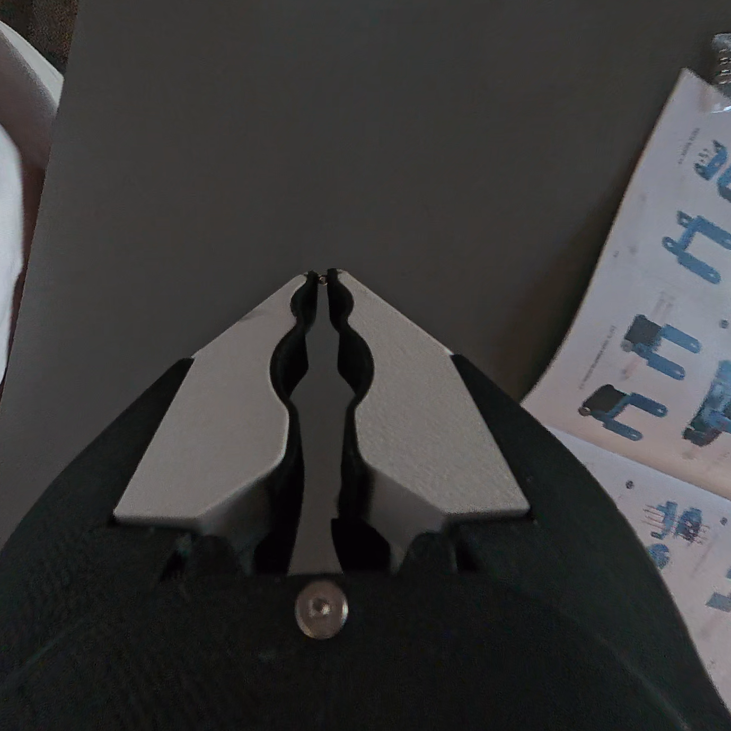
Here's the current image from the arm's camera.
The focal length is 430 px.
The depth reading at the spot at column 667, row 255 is 9.8 inches.
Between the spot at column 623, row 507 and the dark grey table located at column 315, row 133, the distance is 11.3 inches.
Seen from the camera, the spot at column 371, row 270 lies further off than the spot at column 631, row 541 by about 5.7 inches.
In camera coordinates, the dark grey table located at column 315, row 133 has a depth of 7.3 inches.
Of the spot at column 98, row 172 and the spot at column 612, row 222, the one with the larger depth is the spot at column 612, row 222.
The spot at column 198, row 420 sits 3.1 inches from the camera.
